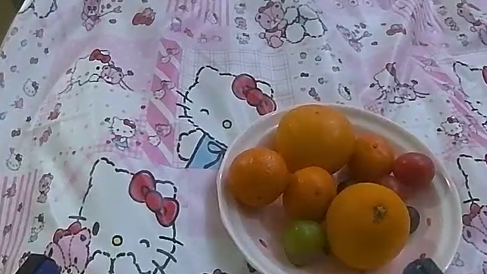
[request] Seen from the camera, which direction should I sweep my arm to get from the red tomato at (413,169) over to the green fruit at (305,243): left or right?
[reply] Left
[request] Suppose the image is a map with north at the top. Is the green fruit at (305,243) north of the red tomato at (413,169)?
[reply] No
[request] If this photo were mirrored left to right, would the red tomato at (413,169) end up on the left half?
[reply] Yes
[request] With y measured upward from the image's bottom edge, which of the green fruit at (305,243) or the red tomato at (413,169) comes first when sorting by y descending?
[reply] The red tomato
